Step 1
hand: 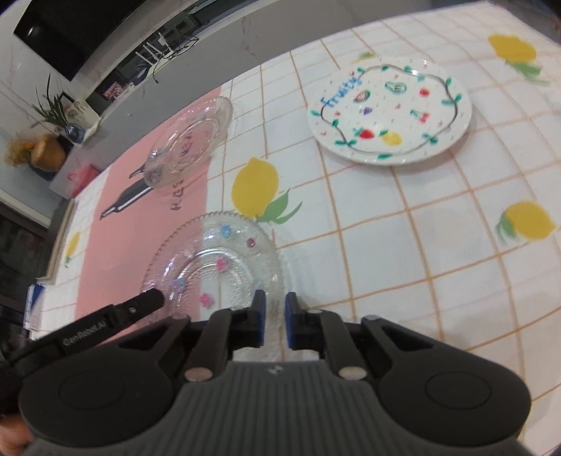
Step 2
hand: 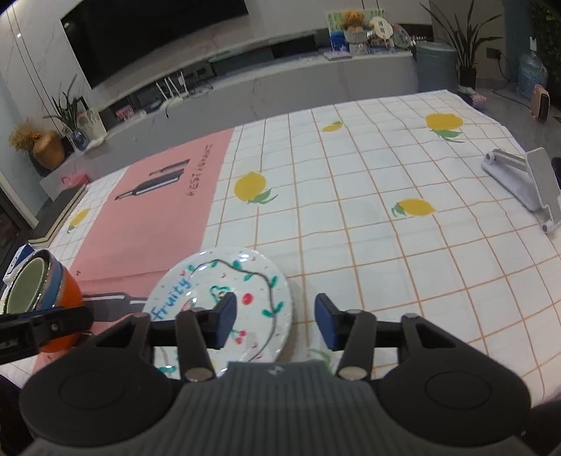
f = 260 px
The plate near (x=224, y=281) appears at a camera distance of 23.8 cm.
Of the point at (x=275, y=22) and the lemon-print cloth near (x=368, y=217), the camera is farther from the point at (x=275, y=22).
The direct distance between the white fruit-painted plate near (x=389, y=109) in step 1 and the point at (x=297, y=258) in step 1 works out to 14.7 cm.
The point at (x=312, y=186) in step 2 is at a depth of 33.1 cm.
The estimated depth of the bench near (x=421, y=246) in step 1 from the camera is 14.5 cm.
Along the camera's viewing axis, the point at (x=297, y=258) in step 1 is 18.2 cm out.
